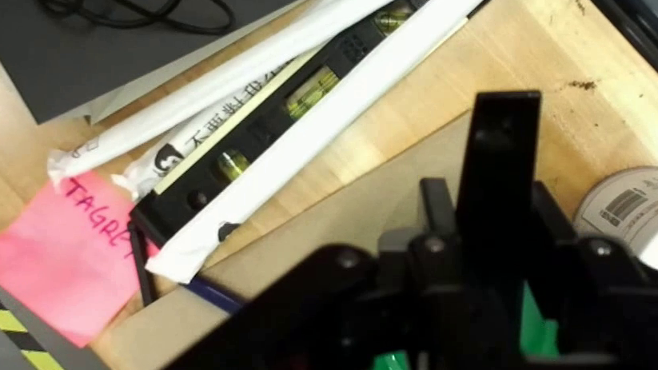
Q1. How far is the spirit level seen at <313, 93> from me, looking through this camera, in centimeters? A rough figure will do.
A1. 29 cm

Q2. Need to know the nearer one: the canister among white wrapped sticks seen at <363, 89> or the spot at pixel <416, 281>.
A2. the spot at pixel <416, 281>

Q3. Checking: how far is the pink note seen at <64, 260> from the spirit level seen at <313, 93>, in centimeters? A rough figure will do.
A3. 16 cm

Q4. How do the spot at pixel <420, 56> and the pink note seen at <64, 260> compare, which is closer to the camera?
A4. the spot at pixel <420, 56>

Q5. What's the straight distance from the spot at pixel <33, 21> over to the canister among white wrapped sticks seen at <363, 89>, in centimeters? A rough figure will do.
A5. 15 cm

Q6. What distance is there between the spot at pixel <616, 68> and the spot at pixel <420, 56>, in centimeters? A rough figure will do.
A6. 10 cm

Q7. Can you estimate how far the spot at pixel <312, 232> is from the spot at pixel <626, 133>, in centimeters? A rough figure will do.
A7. 17 cm

